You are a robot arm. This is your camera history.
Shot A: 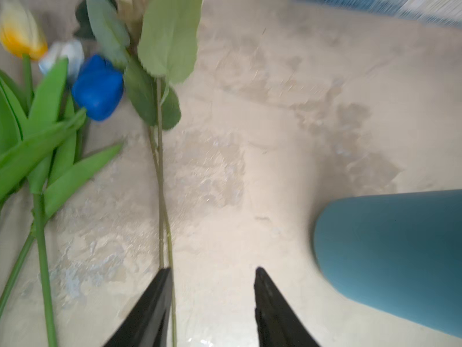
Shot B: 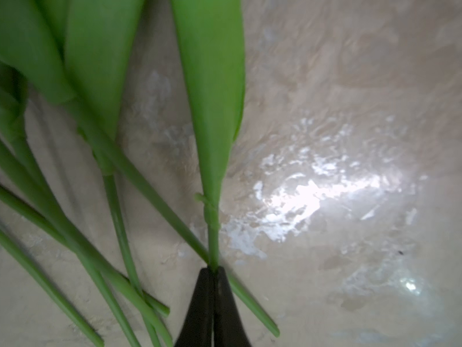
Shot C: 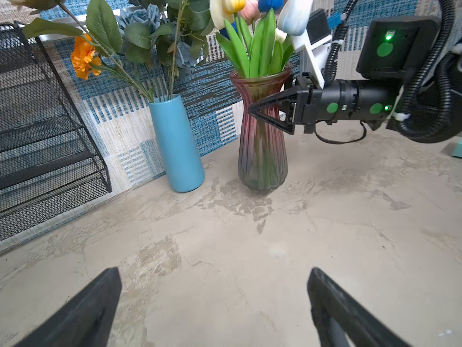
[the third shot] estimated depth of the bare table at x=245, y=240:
14.3 inches.
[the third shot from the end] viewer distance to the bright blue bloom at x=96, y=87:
5.9 inches.
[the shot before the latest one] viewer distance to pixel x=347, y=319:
5.4 inches.
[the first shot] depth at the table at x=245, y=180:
8.9 inches.
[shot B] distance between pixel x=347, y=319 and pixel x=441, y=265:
2.4 inches.
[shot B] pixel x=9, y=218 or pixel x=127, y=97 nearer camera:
Pixel x=127, y=97.
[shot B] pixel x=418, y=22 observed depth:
2.7 inches.
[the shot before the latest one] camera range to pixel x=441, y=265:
4.5 inches.
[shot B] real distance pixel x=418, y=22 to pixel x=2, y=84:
5.4 inches.
